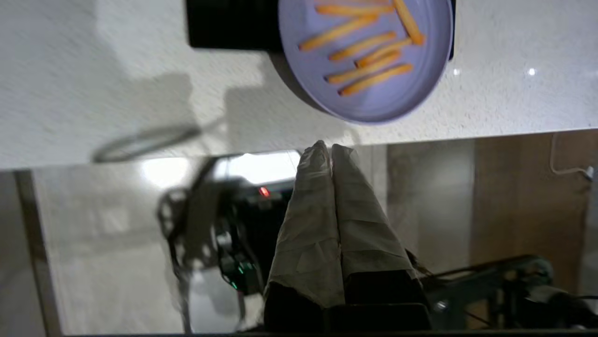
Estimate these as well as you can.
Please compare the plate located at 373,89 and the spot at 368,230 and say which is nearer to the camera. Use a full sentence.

The plate located at 373,89 and the spot at 368,230 differ in depth, and the closer of them is the spot at 368,230.

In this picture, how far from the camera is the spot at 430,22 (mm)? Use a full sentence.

In camera coordinates, the spot at 430,22 has a depth of 339 mm.

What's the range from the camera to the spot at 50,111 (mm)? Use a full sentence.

The estimated depth of the spot at 50,111 from the camera is 261 mm.

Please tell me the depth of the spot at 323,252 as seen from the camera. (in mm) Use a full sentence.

From the viewpoint of this photo, the spot at 323,252 is 82 mm away.

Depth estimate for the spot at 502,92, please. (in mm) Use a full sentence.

The photo places the spot at 502,92 at a depth of 427 mm.

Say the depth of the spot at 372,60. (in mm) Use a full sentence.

Relative to the camera, the spot at 372,60 sits at a depth of 337 mm.

